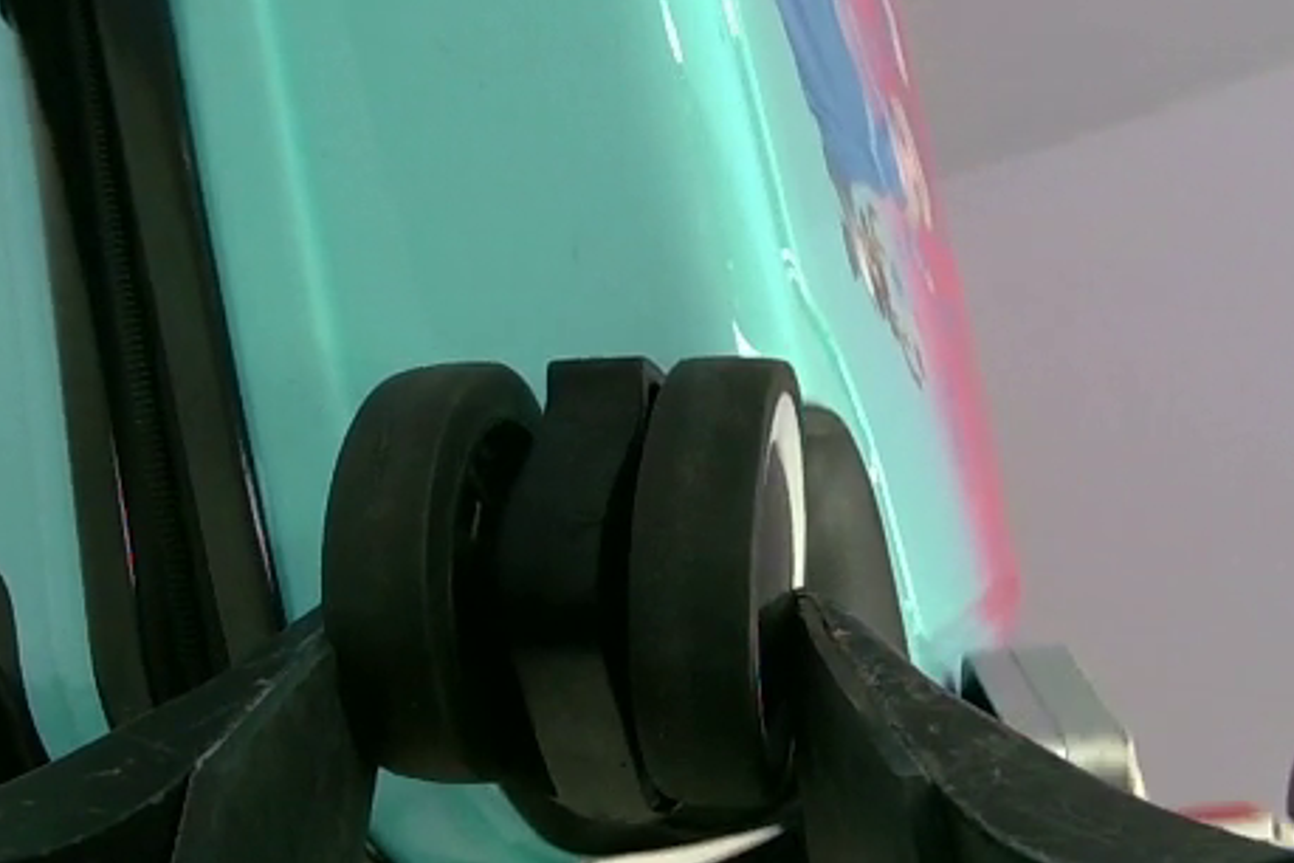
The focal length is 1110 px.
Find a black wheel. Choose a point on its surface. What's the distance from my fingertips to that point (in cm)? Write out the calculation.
Where the fingertips would meet: at (590, 621), depth: about 14.9 cm
Black wheel: at (717, 562), depth: about 12.0 cm
Forward = object depth - fingertip depth = 12.0 - 14.9 = -2.9 cm
Right of the fingertips: about 1.5 cm
Down from the fingertips: about -1.0 cm
Total distance = sqrt(forward^2 + right^2 + down^2) = sqrt((-2.9)^2 + 1.5^2 + (-1.0)^2) = 3.4 cm
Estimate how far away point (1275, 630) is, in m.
0.756
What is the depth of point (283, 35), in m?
0.200
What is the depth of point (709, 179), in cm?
18.5
